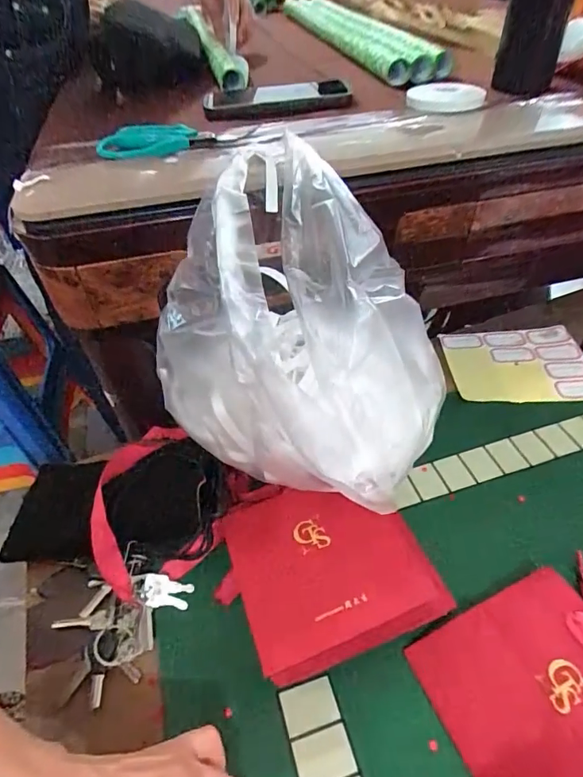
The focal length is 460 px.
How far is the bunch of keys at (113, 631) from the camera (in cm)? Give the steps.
Endpoints: (154, 563), (60, 706)
Actual span: about 14.6 cm
Span in the image = sqrt((154 - 60)^2 + (706 - 563)^2) = 171 px
Distance from the camera = focal length * actual span / span in the image = 460 * 14.6 / 171 = 39.3 cm
